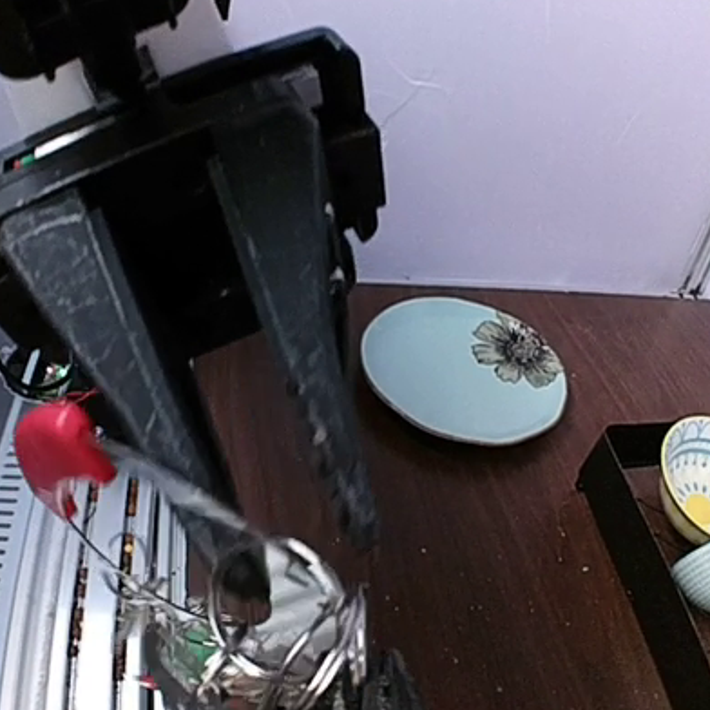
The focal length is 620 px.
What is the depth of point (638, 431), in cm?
43.9
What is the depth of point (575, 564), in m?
0.418
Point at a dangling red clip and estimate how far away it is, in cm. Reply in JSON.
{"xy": [58, 450], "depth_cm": 9.5}
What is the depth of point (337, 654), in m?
0.086
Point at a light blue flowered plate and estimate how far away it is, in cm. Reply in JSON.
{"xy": [460, 368], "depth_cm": 56.7}
